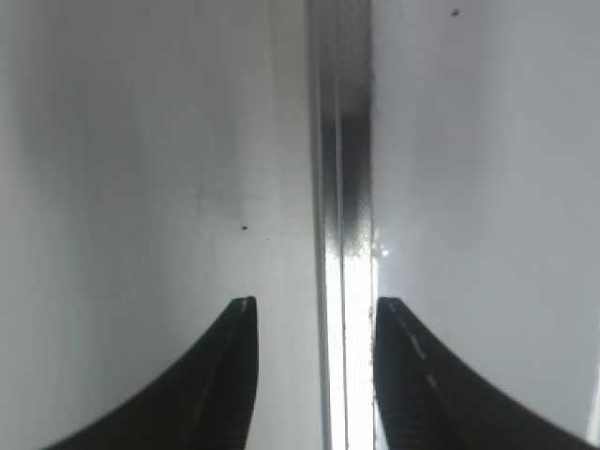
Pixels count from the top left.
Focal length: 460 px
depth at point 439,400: 7.3 cm
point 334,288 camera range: 16.6 cm
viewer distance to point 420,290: 16.8 cm
